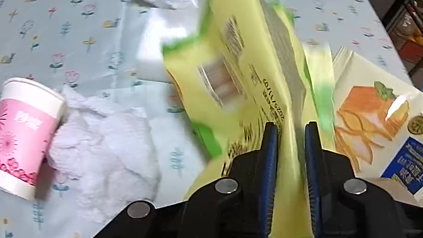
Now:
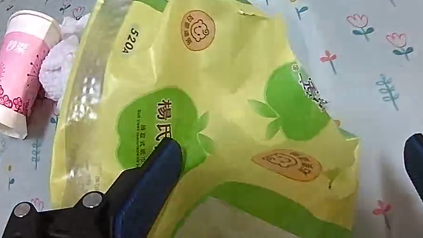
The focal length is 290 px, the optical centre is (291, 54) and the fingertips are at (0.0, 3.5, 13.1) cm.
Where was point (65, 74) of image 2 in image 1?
[83, 160]
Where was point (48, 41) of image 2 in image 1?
[58, 118]
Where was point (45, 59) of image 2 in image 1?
[55, 136]
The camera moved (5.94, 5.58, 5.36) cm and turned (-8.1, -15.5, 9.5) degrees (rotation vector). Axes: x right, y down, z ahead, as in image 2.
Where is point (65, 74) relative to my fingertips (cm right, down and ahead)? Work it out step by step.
Match in image 1: (83, 160)
Lens distortion: too large to triangulate
Estimated depth ≈ 14.9 cm
Right of the camera ≈ -14.9 cm
Down from the camera ≈ 1.3 cm
Offset = (right, down, depth) - fingertips = (-14.9, 1.3, 14.9) - (0.0, 3.5, 13.1) = (-14.9, -2.2, 1.8) cm
Is that point where the fingertips would close? no
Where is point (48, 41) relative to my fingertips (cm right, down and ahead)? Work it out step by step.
Match in image 1: (58, 118)
Lens distortion: too large to triangulate
Estimated depth ≈ 15.4 cm
Right of the camera ≈ -17.4 cm
Down from the camera ≈ -0.9 cm
Offset = (right, down, depth) - fingertips = (-17.4, -0.9, 15.4) - (0.0, 3.5, 13.1) = (-17.4, -4.4, 2.3) cm
Is that point where the fingertips would close? no
